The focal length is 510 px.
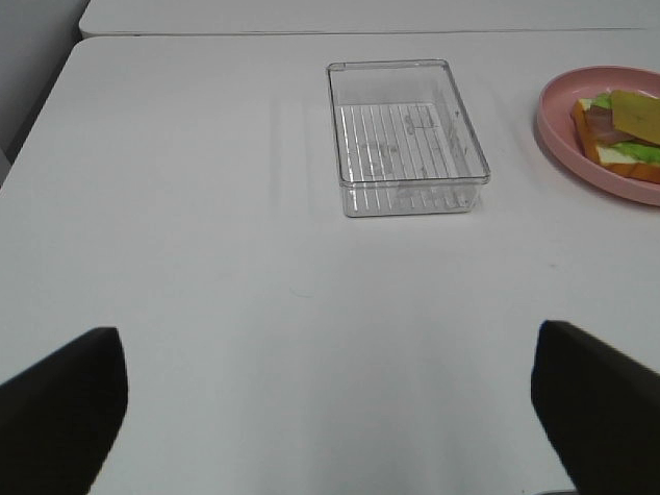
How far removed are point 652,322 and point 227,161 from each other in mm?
404

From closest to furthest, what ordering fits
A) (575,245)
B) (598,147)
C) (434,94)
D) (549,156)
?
(575,245) → (598,147) → (549,156) → (434,94)

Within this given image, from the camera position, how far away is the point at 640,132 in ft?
1.660

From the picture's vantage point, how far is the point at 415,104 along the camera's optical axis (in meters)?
0.588

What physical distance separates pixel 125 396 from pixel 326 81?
54.4 centimetres

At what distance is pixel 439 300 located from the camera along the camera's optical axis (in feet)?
1.388

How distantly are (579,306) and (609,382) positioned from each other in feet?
1.185

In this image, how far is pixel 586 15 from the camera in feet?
2.364

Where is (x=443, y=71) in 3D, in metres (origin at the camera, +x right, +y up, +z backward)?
(0.123, 0.190, -0.549)

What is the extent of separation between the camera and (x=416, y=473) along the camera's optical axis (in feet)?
1.113

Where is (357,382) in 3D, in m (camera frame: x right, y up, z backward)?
(0.020, -0.098, -0.377)

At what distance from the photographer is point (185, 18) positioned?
69.9 centimetres

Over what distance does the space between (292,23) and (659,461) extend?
70.9 cm

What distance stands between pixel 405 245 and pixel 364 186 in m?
0.065

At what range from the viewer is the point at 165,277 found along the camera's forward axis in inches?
16.98

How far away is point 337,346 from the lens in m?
0.395

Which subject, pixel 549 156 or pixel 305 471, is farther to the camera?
pixel 549 156

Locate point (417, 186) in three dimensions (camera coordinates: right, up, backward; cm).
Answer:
(7.6, 5.3, -44.2)

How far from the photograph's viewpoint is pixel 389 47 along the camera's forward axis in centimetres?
66.3

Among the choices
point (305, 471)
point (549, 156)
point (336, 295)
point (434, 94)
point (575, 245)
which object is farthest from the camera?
point (434, 94)

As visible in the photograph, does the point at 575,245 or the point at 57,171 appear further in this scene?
the point at 57,171

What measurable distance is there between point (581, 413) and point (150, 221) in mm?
428

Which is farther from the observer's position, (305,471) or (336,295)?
(336,295)
